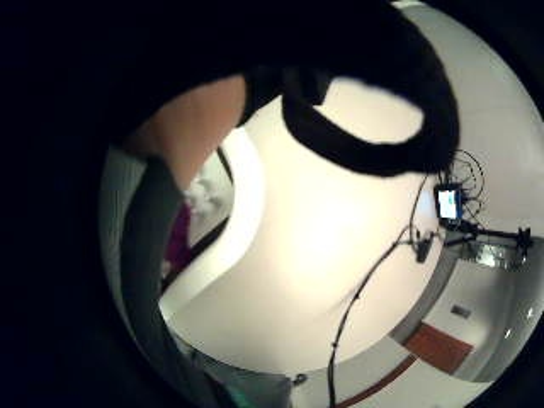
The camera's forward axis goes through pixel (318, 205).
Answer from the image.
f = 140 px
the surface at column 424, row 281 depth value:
41 centimetres
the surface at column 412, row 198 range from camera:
34 centimetres
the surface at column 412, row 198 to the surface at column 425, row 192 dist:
10 centimetres
